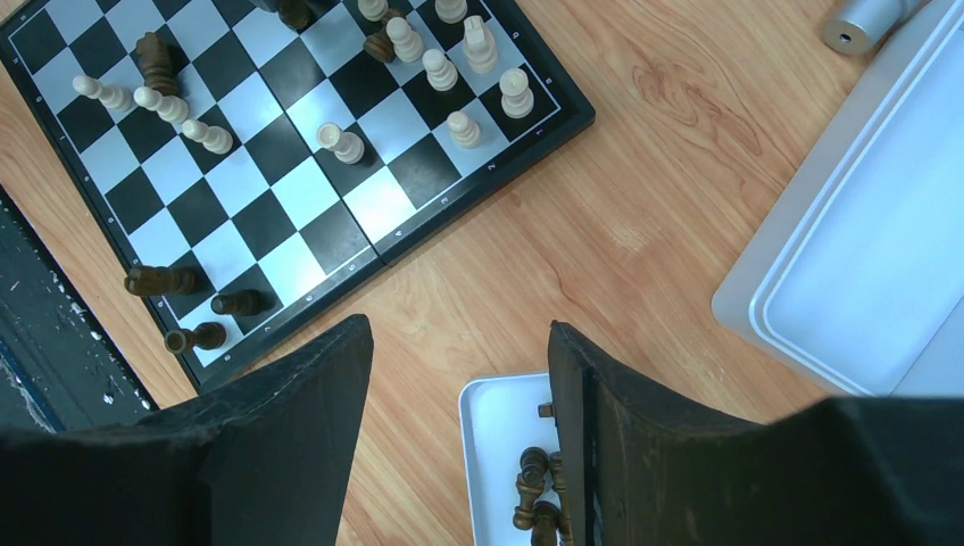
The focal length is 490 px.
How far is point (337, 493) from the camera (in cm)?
11.1
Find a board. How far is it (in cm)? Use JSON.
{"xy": [285, 222], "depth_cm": 28.5}
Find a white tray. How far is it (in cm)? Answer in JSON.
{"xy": [504, 425], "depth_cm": 28.0}
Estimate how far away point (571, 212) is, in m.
0.276
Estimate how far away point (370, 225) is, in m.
0.277
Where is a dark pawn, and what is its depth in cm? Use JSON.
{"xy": [209, 336], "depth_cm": 28.1}
